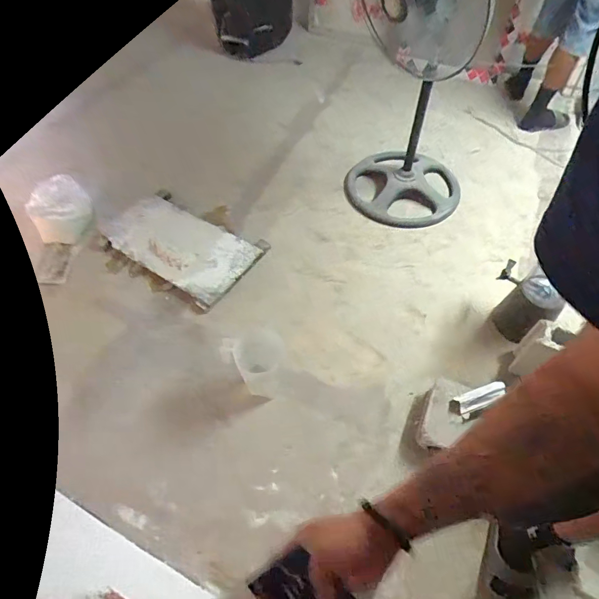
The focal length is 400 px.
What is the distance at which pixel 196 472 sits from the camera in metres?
1.072

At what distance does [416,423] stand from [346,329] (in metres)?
0.359

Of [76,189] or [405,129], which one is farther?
[405,129]

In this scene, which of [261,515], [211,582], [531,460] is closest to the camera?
[531,460]

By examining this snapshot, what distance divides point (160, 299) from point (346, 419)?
742 mm

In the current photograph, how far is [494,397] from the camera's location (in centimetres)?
106.4

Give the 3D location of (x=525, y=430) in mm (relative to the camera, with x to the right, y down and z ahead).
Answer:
(196, 113, 346)

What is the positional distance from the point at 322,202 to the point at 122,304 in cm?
83.7

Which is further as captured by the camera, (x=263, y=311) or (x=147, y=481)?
(x=263, y=311)

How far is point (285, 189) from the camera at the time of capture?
1604 millimetres

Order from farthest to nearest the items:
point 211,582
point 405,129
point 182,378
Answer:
point 405,129 → point 182,378 → point 211,582

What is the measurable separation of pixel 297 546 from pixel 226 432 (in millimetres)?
757

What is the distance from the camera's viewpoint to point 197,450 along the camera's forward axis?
3.626 ft

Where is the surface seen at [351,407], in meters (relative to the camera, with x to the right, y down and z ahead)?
(0.156, 0.319, 1.187)

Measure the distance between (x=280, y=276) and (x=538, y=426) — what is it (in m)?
1.136

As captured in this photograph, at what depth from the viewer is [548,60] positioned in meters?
1.789

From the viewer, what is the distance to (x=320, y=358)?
125.1 cm

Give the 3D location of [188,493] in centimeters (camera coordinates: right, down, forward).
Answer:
(-29.1, 50.8, 104.6)

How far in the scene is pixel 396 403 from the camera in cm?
119.3

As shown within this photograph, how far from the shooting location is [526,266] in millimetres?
1450

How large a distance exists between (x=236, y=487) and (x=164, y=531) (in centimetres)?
20.0

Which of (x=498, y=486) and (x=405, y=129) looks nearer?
(x=498, y=486)

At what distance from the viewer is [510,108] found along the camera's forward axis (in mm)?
1992
